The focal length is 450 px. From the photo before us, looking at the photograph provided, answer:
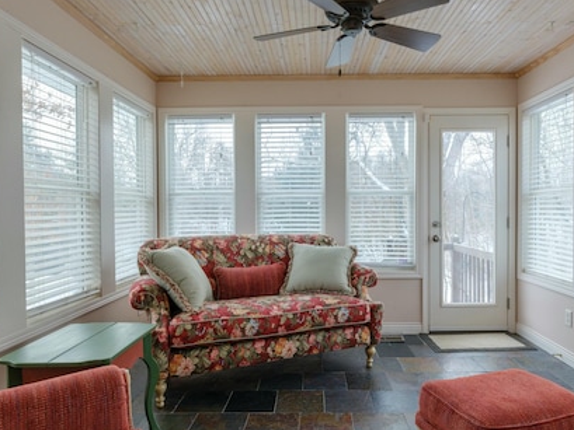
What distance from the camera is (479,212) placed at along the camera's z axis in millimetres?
4164

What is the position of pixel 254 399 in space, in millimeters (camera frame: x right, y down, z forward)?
(-197, 1178, 2806)

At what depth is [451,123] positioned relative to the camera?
4.21 meters

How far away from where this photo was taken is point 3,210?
8.02 ft

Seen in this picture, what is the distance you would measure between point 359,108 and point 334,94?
0.91 ft

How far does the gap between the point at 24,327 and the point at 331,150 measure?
9.29 feet

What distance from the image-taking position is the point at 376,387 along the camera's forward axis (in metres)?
2.91

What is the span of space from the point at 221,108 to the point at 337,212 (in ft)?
4.89

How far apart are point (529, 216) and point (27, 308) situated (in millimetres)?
3912

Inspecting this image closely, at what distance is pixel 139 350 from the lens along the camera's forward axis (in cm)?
251

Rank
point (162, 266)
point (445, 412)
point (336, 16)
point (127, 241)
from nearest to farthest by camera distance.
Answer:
1. point (445, 412)
2. point (336, 16)
3. point (162, 266)
4. point (127, 241)

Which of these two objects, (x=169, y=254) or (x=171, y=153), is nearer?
(x=169, y=254)

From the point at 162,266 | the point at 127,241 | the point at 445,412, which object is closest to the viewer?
the point at 445,412

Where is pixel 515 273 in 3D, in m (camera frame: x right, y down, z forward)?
(2.22, 0.57, 4.07)

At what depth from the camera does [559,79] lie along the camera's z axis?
3416 mm

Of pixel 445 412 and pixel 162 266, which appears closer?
pixel 445 412

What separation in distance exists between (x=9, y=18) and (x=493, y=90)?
375 centimetres

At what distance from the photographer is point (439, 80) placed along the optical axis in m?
4.23

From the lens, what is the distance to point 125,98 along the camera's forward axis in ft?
12.9

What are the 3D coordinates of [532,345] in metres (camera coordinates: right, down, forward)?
(2.16, 1.15, 3.64)

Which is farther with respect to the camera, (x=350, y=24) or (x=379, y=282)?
(x=379, y=282)

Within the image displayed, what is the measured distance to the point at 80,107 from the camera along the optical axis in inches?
131

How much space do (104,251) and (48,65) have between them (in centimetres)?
129
